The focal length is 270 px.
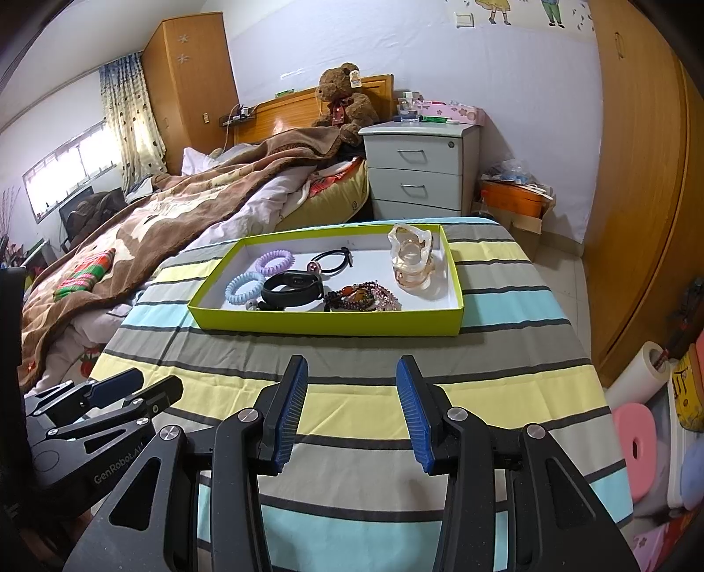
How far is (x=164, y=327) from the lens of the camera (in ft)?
0.94

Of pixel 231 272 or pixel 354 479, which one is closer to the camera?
pixel 354 479

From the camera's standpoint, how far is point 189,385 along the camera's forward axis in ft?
0.71

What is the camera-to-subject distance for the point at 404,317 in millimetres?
214

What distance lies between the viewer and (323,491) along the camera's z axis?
141 millimetres

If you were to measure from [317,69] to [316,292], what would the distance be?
1724 mm

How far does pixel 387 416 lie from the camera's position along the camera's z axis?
7.04 inches

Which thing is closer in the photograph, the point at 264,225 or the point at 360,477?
the point at 360,477

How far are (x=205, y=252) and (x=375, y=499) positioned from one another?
0.45 metres

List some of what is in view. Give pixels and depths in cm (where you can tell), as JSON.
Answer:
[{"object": "white nightstand", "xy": [420, 170], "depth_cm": 88.8}, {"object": "teddy bear", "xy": [341, 99], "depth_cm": 100.1}, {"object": "black wristband", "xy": [293, 289]}, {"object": "purple coil tie", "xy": [274, 261]}, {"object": "blue coil tie", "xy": [243, 287]}, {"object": "beaded bracelet", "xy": [363, 297]}]

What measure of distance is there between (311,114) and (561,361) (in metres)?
1.75

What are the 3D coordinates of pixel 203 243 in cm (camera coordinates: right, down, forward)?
(-36.0, -12.8, 59.0)

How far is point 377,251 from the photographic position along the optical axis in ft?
1.11

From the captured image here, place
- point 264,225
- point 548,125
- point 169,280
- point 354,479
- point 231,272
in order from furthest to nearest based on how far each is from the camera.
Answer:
point 548,125 > point 264,225 > point 169,280 > point 231,272 > point 354,479

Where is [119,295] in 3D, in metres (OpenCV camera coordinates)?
(-0.536, -0.002, 0.462)

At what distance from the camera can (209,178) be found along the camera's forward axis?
119.2cm

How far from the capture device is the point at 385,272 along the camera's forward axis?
30.3 centimetres

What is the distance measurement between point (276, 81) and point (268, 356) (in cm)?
204.3
